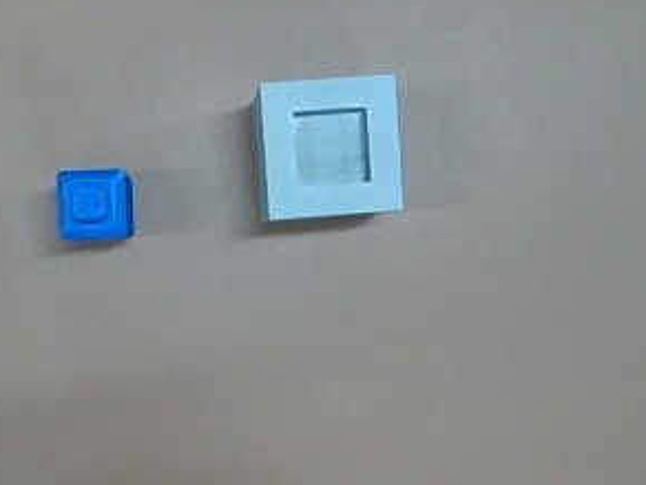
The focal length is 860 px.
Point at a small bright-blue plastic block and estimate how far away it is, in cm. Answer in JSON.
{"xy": [91, 198], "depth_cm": 56.7}
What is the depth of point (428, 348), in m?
0.663
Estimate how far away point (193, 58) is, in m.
0.636
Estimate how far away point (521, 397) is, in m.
0.670
